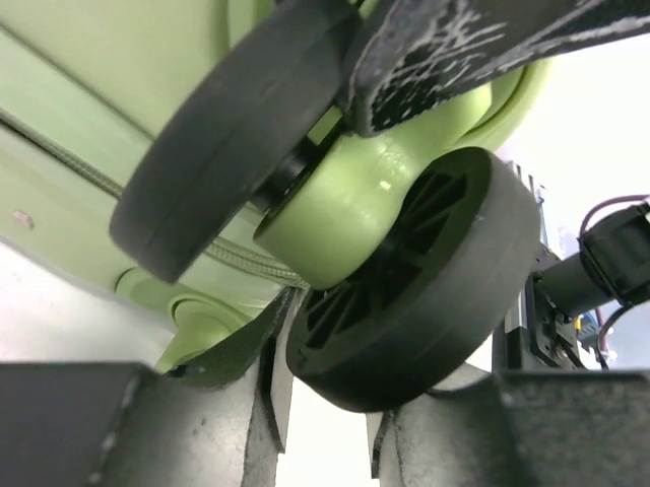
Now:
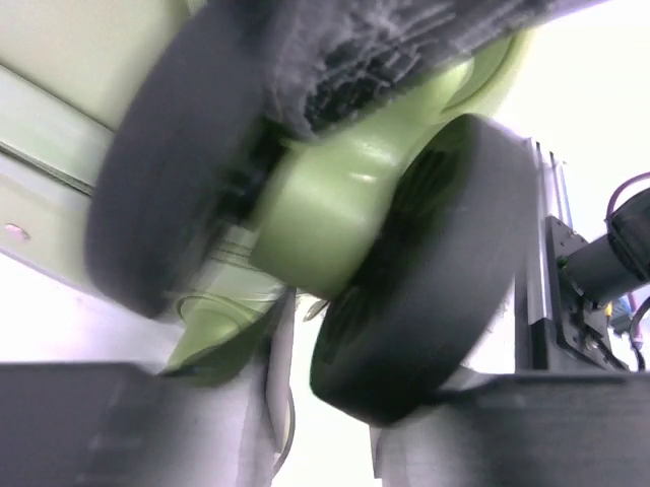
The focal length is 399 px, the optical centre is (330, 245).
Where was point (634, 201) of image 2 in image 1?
[604, 222]
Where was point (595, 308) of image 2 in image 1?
[566, 321]
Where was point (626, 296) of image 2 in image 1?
[593, 311]
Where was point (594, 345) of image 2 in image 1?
[564, 354]
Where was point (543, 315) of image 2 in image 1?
[519, 324]
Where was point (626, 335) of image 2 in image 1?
[593, 348]
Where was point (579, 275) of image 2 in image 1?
[553, 289]
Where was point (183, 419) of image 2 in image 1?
on the gripper
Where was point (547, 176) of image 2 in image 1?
hidden
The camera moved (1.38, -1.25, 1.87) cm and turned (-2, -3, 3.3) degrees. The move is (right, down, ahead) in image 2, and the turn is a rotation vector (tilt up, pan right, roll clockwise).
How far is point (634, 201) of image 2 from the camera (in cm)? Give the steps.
Match in image 1: (604, 222)
Lens distortion: small
Without the rotation = (604, 222) rotated by (2, 3, -3.3) degrees = (635, 190)
Disparity in y = 190 - 201 = -11 px
Pixels from centre = 190 - 245 = -55 px
Depth = (focal length * move down - pixels from centre * move ahead) / disparity = (399 * (-1.25) - (-55) * 1.87) / (-11) = (-498.75 - (-102.85)) / (-11) = -395.9 / (-11) = 36.0 cm
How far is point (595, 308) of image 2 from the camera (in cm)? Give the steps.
Match in image 1: (566, 321)
Lens distortion: small
Without the rotation = (566, 321) rotated by (2, 3, -3.3) degrees = (597, 294)
Disparity in y = 294 - 308 = -14 px
Pixels from centre = 294 - 245 = 49 px
Depth = (focal length * move down - pixels from centre * move ahead) / disparity = (399 * (-1.25) - 49 * 1.87) / (-14) = (-498.75 - 91.63) / (-14) = -590.38 / (-14) = 42.2 cm
